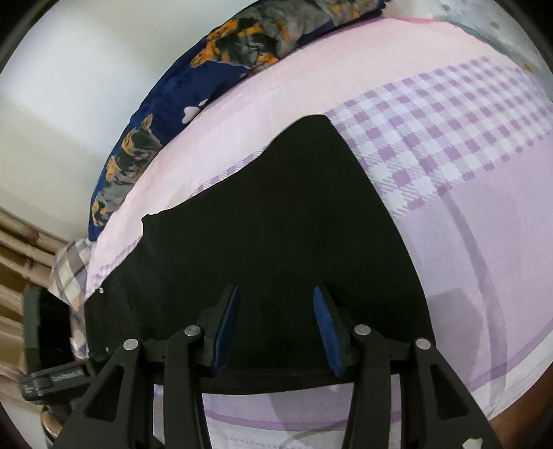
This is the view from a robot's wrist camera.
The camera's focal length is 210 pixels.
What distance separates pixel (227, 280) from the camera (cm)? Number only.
16.9
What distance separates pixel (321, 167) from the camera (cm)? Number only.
15.3
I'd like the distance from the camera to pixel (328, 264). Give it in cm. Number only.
13.0
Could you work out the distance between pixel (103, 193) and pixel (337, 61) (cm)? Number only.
63.9
